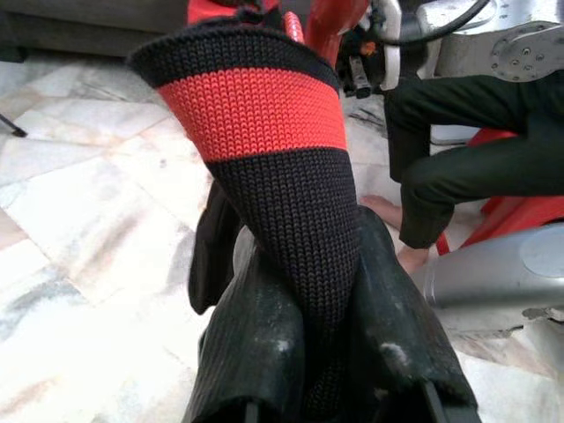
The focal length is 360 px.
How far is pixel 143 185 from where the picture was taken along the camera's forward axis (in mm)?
1148

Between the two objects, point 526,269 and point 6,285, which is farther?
point 6,285

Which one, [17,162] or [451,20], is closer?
[451,20]

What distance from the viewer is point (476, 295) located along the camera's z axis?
35.6 centimetres

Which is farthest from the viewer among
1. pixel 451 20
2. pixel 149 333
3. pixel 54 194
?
pixel 54 194

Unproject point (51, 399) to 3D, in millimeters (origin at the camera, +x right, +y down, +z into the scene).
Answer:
(-506, 406, 775)

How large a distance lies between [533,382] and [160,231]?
3.666ft

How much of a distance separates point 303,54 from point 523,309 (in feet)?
1.196

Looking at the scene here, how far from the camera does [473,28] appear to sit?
0.938 ft

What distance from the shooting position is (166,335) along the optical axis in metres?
0.874

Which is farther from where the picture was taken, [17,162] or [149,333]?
[17,162]

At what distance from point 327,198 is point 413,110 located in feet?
2.981

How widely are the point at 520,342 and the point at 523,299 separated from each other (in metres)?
0.910

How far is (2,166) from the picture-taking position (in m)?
1.153

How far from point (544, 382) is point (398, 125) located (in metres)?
0.804

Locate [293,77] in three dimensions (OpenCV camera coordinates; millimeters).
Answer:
(1, -23, 61)

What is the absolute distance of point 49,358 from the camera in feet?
2.704

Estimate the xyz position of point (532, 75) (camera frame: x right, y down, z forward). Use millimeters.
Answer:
(209, -116, 299)

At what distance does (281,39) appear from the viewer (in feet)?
0.203

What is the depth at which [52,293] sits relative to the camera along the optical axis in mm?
913

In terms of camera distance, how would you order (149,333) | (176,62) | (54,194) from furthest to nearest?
(54,194) → (149,333) → (176,62)

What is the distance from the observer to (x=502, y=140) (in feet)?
2.426

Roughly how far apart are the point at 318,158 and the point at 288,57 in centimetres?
1.8
